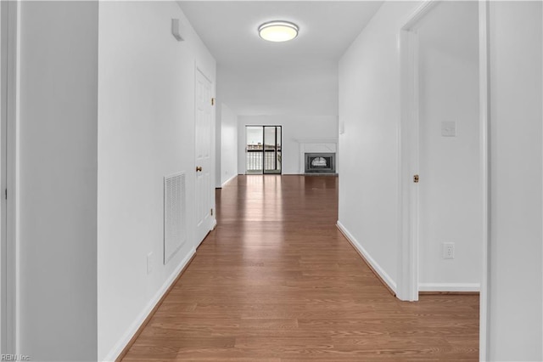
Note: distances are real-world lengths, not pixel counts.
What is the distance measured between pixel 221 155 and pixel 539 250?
8718 millimetres

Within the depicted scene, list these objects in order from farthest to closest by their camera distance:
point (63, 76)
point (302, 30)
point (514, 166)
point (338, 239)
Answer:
point (338, 239), point (302, 30), point (63, 76), point (514, 166)

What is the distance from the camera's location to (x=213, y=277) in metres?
2.79

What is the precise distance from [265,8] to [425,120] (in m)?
1.62

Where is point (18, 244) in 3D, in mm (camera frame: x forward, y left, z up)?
(1408, 1095, -273)

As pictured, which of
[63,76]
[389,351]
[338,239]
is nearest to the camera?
[63,76]

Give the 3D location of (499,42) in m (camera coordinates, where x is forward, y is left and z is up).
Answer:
(1.29, -0.90, 0.54)

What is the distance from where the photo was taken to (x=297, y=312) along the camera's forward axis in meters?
2.17

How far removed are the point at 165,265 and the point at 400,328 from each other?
65.9 inches

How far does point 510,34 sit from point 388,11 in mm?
1600

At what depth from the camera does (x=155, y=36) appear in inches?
87.0

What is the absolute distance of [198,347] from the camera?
178 centimetres

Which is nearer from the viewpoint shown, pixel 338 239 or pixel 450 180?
pixel 450 180

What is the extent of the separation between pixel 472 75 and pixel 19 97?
2.78 metres

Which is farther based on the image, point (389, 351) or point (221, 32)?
point (221, 32)

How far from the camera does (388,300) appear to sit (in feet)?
7.80

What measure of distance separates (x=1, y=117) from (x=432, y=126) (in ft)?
8.37

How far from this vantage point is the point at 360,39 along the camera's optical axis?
339 centimetres

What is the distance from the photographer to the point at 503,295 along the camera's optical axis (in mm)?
1288

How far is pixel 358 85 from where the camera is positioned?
353 centimetres

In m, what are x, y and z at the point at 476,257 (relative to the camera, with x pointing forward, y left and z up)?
(2.47, -1.56, -0.58)

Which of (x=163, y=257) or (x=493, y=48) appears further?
(x=163, y=257)

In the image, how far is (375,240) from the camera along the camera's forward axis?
2.99 metres
